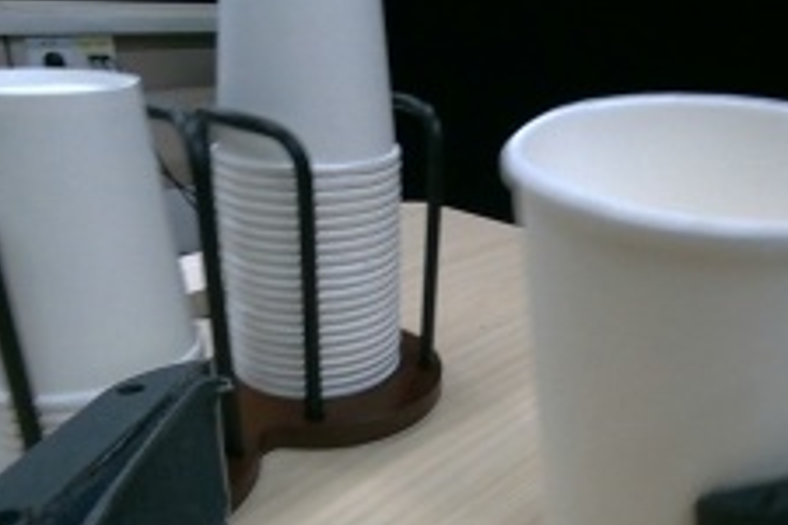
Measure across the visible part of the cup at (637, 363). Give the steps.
Physical span ~ 10.3 cm
Edges: (552, 523), (776, 103)
Apparent span = sqrt((776 - 552)**2 + (523 - 103)**2) = 476 px
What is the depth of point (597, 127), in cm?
16.4
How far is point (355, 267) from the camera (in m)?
0.300
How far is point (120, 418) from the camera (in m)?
0.079
